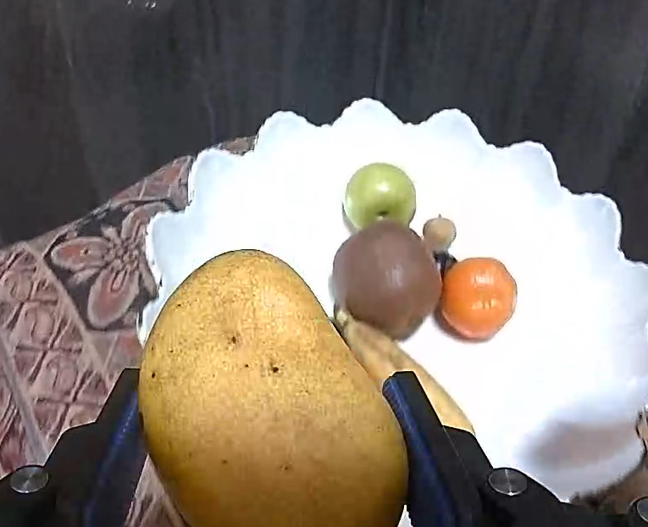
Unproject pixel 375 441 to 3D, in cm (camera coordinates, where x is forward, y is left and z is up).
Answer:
(8.9, -1.0, -3.2)

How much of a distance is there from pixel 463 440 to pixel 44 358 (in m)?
0.25

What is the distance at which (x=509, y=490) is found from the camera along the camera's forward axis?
0.07m

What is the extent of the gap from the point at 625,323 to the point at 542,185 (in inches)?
4.33

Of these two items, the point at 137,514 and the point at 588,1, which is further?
the point at 588,1

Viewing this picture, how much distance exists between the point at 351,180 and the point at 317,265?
58mm

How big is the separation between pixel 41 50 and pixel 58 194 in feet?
0.41

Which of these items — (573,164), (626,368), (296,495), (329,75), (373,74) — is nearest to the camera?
(296,495)

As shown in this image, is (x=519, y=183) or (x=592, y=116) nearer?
(x=519, y=183)

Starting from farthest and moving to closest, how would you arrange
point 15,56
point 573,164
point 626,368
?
point 573,164 > point 15,56 > point 626,368

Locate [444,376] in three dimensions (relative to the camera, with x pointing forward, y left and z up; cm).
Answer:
(28.2, -6.8, -6.3)

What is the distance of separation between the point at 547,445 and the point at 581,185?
10.18 inches

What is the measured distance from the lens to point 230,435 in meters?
0.09

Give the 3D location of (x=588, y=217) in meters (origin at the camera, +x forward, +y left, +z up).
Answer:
(0.307, -0.172, 0.028)

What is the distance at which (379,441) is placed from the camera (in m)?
0.09

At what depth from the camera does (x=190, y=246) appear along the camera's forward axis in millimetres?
270

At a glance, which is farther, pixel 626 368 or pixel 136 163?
pixel 136 163

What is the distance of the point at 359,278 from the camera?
275 millimetres

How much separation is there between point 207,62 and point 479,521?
15.93 inches

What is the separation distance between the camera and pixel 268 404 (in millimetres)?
89

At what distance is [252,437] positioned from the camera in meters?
0.09

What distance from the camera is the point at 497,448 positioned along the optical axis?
0.821 ft

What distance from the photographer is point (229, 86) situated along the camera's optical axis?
430 mm
